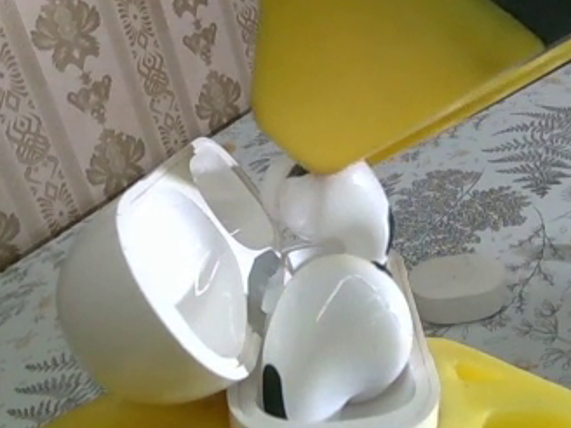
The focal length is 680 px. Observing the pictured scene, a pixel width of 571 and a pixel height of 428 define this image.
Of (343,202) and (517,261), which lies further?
(517,261)

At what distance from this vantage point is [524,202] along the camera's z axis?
504 mm

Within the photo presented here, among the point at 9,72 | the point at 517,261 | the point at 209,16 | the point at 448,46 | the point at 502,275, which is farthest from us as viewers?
the point at 209,16

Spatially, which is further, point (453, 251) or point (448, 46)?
point (453, 251)

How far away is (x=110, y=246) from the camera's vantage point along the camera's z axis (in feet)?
0.231

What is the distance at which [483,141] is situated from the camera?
0.593 metres

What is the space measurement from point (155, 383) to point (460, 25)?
48mm

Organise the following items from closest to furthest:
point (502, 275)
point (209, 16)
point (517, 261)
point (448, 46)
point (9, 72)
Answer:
point (448, 46) < point (502, 275) < point (517, 261) < point (9, 72) < point (209, 16)

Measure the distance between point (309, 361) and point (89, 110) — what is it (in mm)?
596

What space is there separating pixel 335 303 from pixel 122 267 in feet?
0.077

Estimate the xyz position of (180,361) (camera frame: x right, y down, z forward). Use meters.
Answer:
(-0.010, 0.014, 0.070)

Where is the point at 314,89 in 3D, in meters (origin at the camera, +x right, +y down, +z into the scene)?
(0.003, -0.015, 0.080)

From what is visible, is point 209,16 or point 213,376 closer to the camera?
point 213,376

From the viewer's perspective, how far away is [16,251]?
60.9 cm

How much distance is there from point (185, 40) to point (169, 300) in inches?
25.87

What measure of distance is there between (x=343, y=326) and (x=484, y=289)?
34.5cm

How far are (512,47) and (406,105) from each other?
0.014 metres

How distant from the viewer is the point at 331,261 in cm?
8.0

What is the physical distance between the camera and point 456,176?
1.820 feet

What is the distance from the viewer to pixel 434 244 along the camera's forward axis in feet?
1.599

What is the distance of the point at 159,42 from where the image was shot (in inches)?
26.37

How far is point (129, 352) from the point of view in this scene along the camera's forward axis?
0.071 m

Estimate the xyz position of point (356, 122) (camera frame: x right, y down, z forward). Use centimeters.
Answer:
(0.8, -1.1, 7.8)
